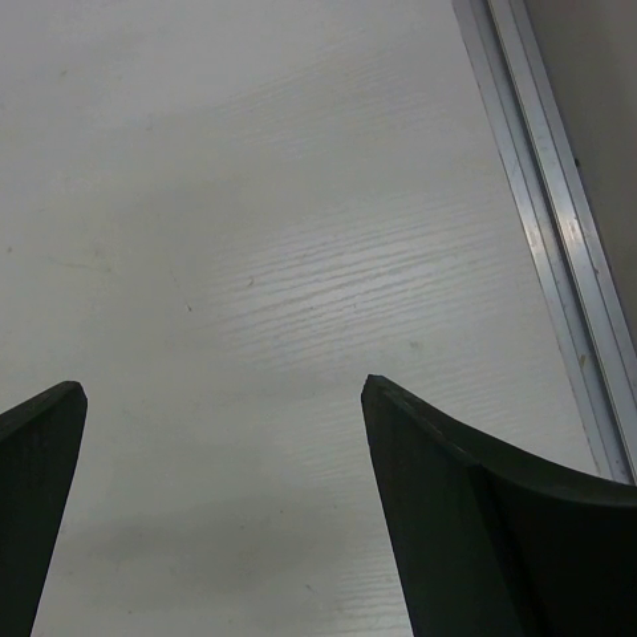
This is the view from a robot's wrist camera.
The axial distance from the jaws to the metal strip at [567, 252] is 4.8 inches.
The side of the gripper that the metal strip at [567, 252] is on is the right.
